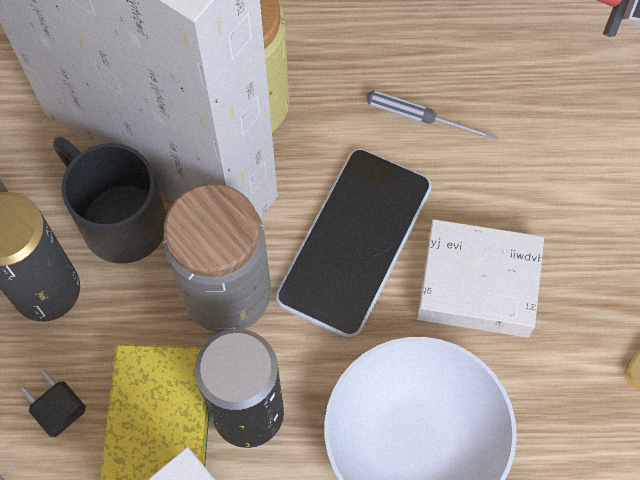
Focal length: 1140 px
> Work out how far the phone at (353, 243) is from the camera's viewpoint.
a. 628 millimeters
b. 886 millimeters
b.
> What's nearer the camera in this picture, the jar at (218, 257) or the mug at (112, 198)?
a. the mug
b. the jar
b.
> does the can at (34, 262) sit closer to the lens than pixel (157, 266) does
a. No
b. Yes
b.
